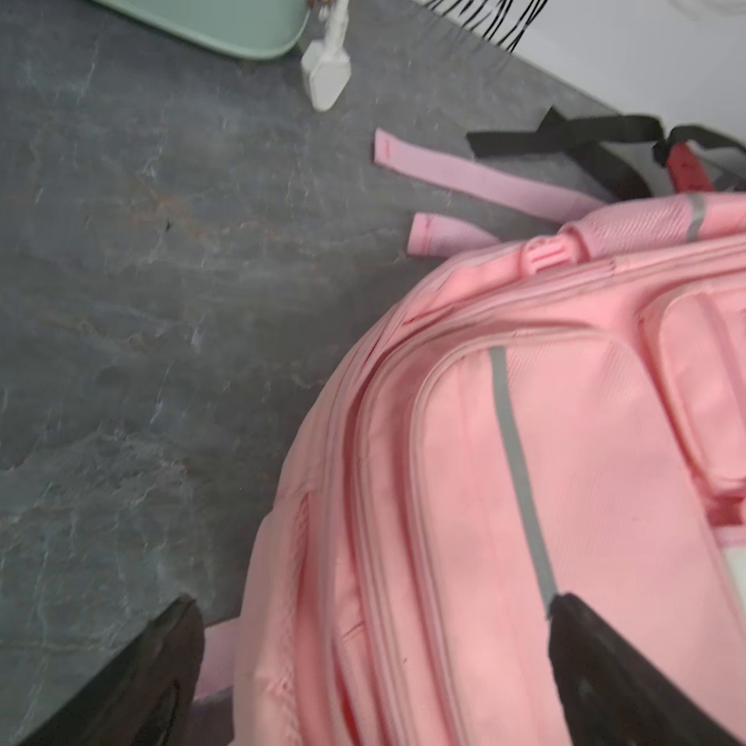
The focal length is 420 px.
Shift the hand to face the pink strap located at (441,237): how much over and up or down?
5.0 centimetres right / 3.5 centimetres up
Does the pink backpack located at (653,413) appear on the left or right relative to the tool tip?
Right
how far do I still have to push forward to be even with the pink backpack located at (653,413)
12.2 centimetres
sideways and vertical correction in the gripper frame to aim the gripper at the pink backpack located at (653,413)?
14.5 centimetres right / 2.5 centimetres down
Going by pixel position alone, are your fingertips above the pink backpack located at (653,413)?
No
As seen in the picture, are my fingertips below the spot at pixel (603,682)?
No
